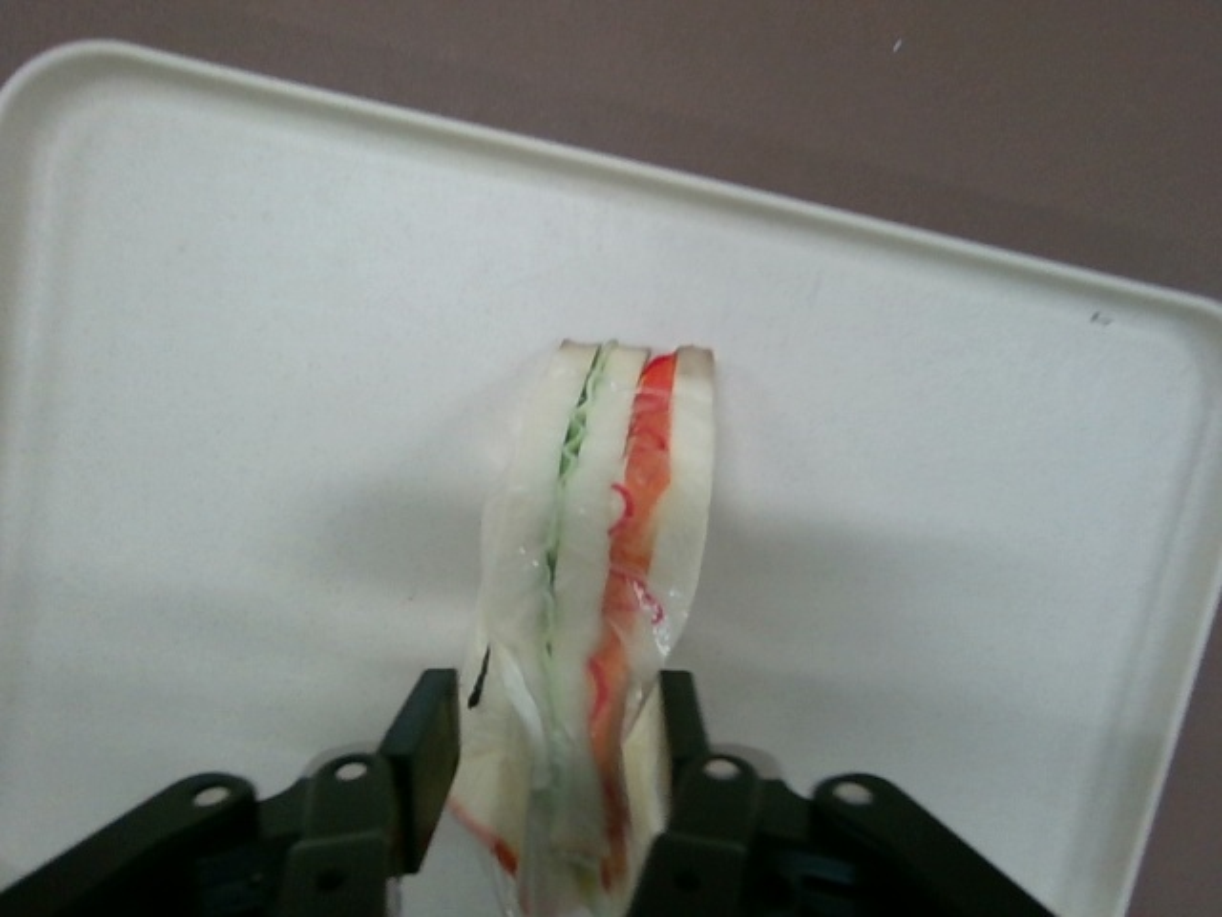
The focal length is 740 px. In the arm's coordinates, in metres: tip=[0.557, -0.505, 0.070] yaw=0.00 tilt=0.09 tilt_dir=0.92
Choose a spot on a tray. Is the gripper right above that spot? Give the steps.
Tray: pixel (287, 300)
Spot straight below the gripper: (561, 683)
Gap right in the image ≈ -0.079 m
Gap up in the image ≈ 0.097 m
Image right, in the arm's axes = (cos(yaw), sin(yaw)) = (cos(0.00), sin(0.00)) = (1.000, 0.000)
Image up, in the arm's axes = (-sin(yaw), cos(yaw)) = (0.000, 1.000)
Move = gap right × image right + gap up × image up = -0.079 × (1.000, 0.000) + 0.097 × (0.000, 1.000) = (-0.079, 0.097) m
New position = tip + move = (0.557, -0.505) + (-0.079, 0.097) = (0.478, -0.408) m
Length of the move = √((-0.079)² + 0.097²) = 0.125 m
Lined up (within 0.02 m)? 0.125 ≥ 0.02, so no
